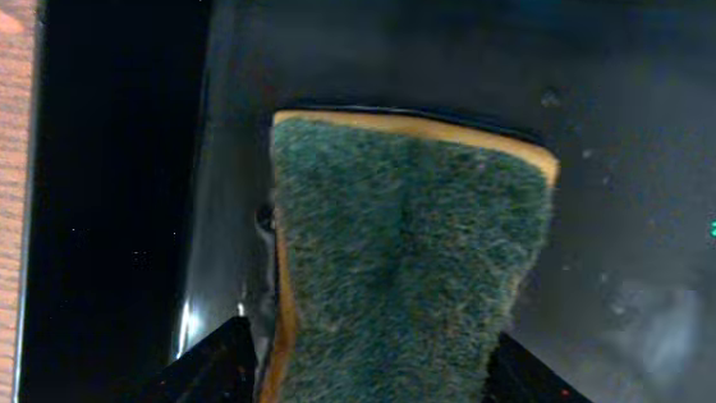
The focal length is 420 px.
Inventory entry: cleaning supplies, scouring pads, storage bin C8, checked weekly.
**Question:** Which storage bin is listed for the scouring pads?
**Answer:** The scouring pads are listed in storage bin C8.

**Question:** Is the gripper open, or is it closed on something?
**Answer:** Closed on something

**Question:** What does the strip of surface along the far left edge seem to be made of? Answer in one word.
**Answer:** Wood

**Question:** Give the depth of the surface at (711, 177) relative to the camera. Answer in cm.
**Answer:** ~9.9 cm

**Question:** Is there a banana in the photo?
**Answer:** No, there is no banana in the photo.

**Question:** Find the depth of the surface at (564, 50). Answer in cm.
**Answer:** ~9.6 cm

**Question:** Give me the range from the camera to the sponge at (408, 270). Answer in cm.
**Answer:** ~7.8 cm

**Question:** i need the depth for the surface at (123, 134)
Answer in cm.
**Answer:** ~7.6 cm

